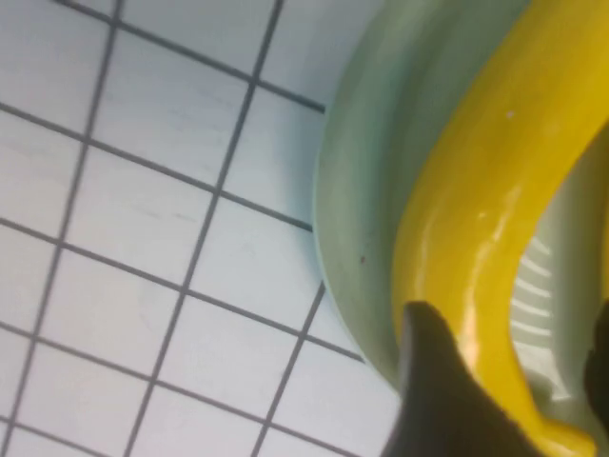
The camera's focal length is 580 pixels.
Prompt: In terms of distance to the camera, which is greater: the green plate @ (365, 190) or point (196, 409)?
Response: point (196, 409)

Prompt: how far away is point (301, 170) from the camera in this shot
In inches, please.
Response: 8.5

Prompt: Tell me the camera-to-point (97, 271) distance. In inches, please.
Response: 9.1

